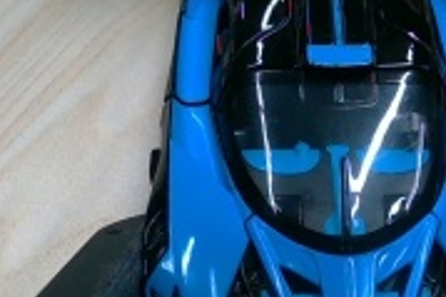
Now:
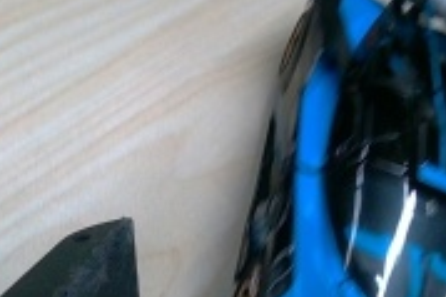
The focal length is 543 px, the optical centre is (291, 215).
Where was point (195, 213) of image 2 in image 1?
[125, 172]
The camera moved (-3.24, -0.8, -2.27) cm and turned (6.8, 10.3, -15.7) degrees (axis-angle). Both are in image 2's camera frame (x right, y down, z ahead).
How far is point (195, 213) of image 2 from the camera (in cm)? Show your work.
In image 1: (125, 172)
Lens distortion: small
Without the rotation = (125, 172) rotated by (-6.8, -10.3, 15.7) degrees = (24, 175)
Disparity in x = 24 − 195 = -171 px
Pixels from centre = 24 − 291 = -267 px
Depth = (focal length × move right − pixels from centre × move ahead) / disparity = (543 × (-3.24) − (-267) × (-2.27)) / (-171) = (-1759.32 − 606.09) / (-171) = -2365.41 / (-171) = 13.8 cm
